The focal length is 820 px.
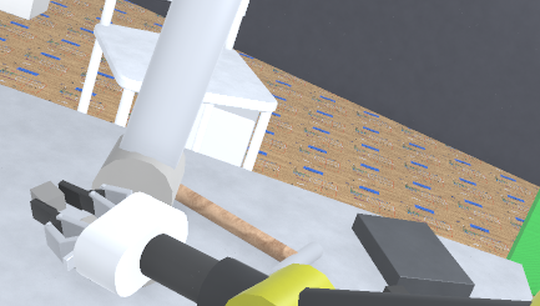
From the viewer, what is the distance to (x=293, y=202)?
1.369 m

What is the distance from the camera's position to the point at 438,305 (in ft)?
2.093

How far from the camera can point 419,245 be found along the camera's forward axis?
1.301 metres

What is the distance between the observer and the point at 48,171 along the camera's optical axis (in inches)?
47.73

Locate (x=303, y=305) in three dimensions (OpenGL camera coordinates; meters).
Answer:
(0.028, -0.126, -0.689)

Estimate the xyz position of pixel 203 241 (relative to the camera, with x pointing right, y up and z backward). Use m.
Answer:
(-0.092, -0.124, -1.170)

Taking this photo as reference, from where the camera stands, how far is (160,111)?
3.092 ft

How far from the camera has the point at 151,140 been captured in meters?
0.957

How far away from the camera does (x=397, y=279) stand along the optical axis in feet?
3.925

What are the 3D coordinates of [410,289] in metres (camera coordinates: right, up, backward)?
(0.208, -0.200, -1.207)

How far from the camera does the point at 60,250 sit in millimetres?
793

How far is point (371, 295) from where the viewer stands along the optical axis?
2.213 feet
